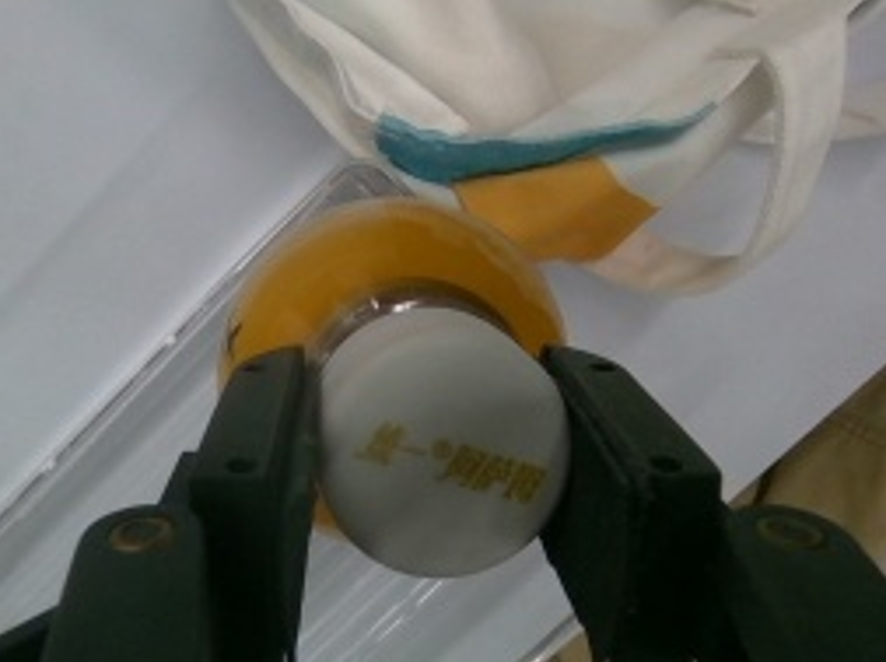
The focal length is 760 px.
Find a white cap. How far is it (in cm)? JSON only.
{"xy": [439, 450], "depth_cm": 8.8}
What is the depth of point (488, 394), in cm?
8.8
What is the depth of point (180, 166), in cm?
28.5
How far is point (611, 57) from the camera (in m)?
0.282
